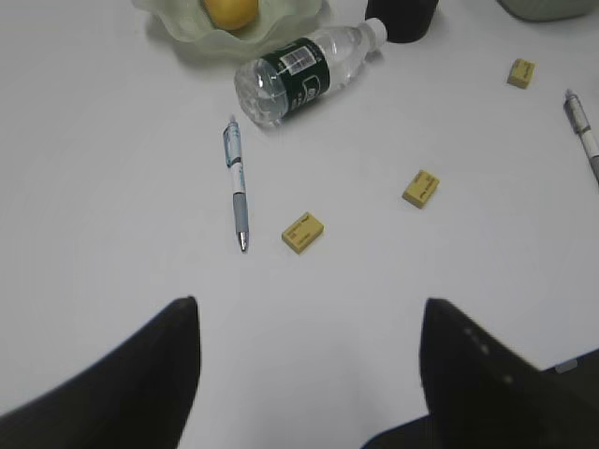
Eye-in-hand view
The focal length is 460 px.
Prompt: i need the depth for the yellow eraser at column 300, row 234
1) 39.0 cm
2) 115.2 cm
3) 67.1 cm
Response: 1

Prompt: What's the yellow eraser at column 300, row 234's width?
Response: 2.3 cm

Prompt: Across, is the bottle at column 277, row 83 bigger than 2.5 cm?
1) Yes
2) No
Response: 1

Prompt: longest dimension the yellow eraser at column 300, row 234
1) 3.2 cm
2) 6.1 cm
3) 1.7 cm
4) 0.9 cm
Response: 1

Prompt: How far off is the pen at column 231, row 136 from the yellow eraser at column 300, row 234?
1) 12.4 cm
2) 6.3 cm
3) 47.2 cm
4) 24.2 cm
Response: 1

